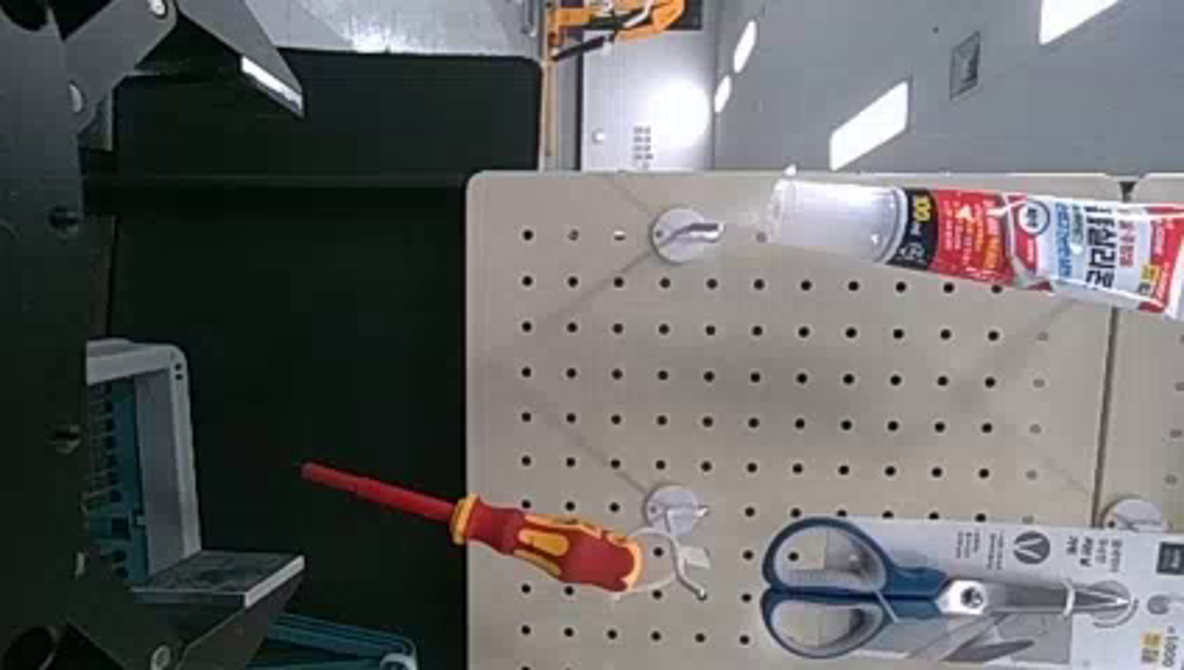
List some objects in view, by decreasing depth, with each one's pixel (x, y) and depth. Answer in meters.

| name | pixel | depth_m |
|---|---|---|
| white pegboard hook | [674, 509] | 0.383 |
| beige pegboard | [629, 336] | 0.382 |
| white pegboard hook | [682, 235] | 0.371 |
| beige pegboard | [1143, 456] | 0.370 |
| white pegboard hook | [1137, 512] | 0.369 |
| red yellow screwdriver | [571, 551] | 0.308 |
| blue handled scissors | [872, 593] | 0.291 |

